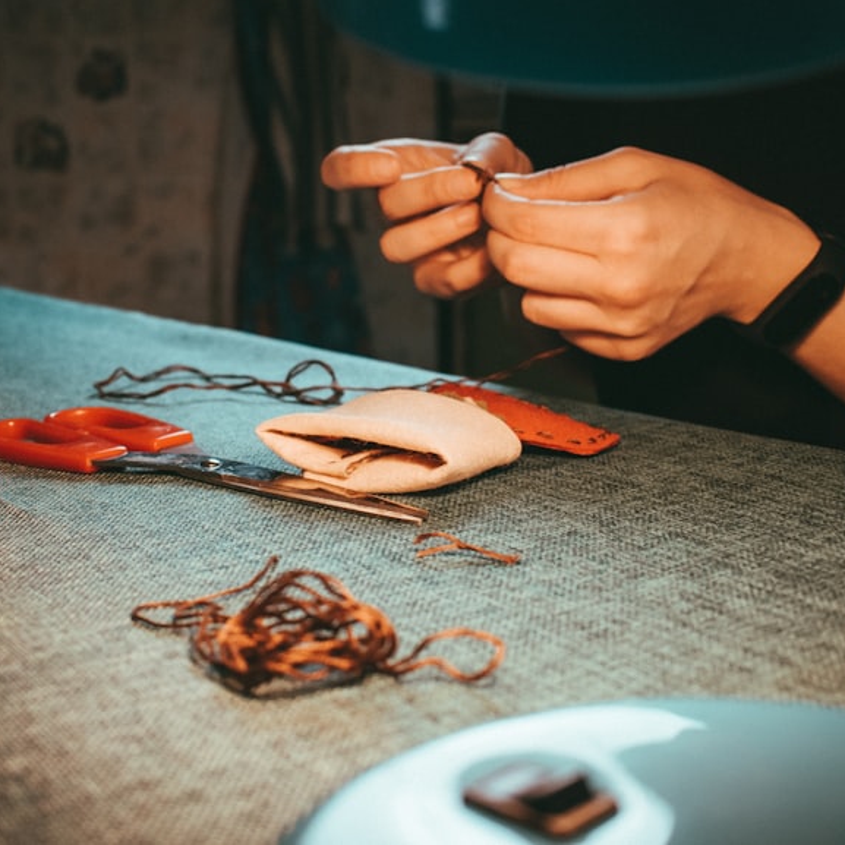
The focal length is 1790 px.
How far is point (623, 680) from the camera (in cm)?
56.7
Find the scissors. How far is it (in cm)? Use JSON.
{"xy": [158, 456], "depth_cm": 74.6}
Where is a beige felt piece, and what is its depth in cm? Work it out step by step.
Position in the image: (393, 443)
Edges: (264, 443), (522, 443)
Size in the image = 522 - 264 = 258 px
True size ~ 10.4 cm
Depth = focal length * true size / size in the image = 1790 * 10.4 / 258 = 72.2 cm
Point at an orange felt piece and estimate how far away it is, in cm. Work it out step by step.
Position in the image: (535, 421)
Edges: (437, 384), (611, 447)
Size in the image = sqrt((611 - 437)**2 + (447 - 384)**2) = 185 px
True size ~ 8.1 cm
Depth = focal length * true size / size in the image = 1790 * 8.1 / 185 = 78.4 cm
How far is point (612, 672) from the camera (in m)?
0.571
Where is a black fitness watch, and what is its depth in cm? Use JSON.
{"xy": [804, 298], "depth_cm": 85.1}
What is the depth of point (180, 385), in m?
0.898
